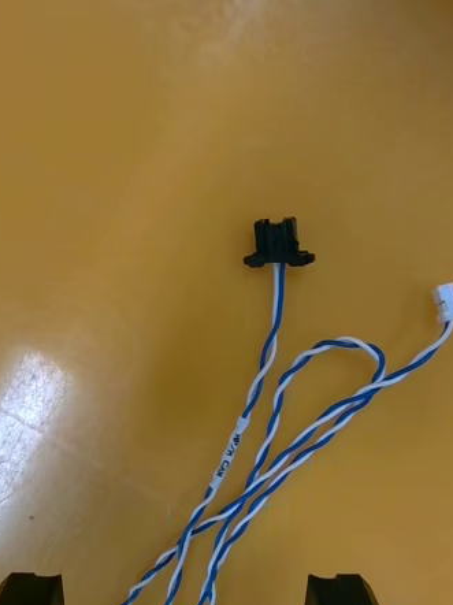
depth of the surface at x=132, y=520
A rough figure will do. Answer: 6 in.
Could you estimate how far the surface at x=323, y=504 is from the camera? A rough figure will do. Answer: 6 in.
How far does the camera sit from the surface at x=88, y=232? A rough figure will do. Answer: 5 in.
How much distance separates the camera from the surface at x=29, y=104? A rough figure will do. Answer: 5 in.
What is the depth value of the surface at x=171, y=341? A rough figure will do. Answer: 5 in.
